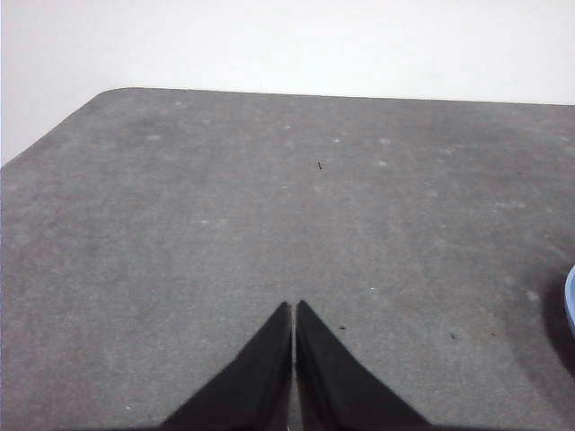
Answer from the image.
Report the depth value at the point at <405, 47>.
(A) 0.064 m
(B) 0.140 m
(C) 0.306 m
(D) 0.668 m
D

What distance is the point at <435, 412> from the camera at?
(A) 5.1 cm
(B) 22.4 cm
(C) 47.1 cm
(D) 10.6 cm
B

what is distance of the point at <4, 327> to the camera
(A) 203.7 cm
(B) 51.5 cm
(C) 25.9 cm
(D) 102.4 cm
C

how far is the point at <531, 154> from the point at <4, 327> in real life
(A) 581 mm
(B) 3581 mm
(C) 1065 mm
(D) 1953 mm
A

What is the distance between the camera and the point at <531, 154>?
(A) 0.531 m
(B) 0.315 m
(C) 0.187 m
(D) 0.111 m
A

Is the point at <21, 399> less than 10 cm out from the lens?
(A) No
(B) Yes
A

